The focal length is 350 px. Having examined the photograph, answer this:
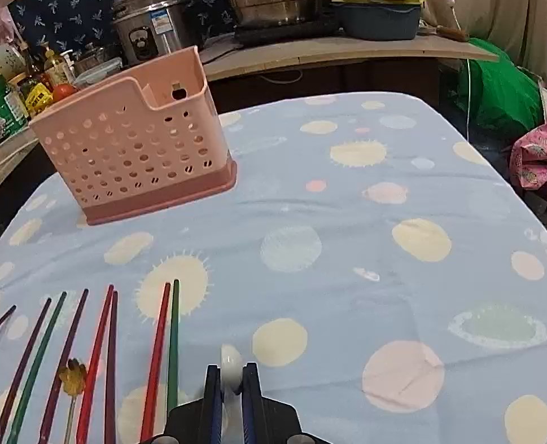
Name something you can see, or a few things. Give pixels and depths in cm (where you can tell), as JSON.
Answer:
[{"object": "worktop", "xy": [399, 277], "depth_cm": 23.1}, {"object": "white ceramic spoon", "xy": [231, 362]}, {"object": "pink basket", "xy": [134, 147], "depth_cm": 32.1}]

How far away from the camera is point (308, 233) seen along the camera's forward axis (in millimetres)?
281

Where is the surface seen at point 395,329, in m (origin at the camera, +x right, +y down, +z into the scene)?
(0.077, 0.063, 0.200)

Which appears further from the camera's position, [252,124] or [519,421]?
[252,124]

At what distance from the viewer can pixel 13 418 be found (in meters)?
0.185

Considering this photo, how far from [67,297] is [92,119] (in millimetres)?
173

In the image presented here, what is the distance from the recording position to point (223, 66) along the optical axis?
729mm

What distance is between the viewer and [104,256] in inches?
12.52

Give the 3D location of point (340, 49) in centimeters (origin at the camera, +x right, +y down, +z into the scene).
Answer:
(15.4, -39.0, 70.6)

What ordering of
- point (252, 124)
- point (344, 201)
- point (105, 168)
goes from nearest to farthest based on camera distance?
1. point (344, 201)
2. point (105, 168)
3. point (252, 124)

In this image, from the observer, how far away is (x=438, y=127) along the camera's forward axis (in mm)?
410

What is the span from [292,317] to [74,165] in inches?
10.96

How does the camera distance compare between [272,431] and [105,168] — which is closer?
[272,431]

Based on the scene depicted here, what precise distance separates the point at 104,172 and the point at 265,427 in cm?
33.2

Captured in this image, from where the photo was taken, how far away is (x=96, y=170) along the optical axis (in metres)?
0.336

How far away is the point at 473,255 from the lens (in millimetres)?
235

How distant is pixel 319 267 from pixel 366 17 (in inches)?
29.05

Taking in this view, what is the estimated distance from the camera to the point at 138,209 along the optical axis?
36.4cm
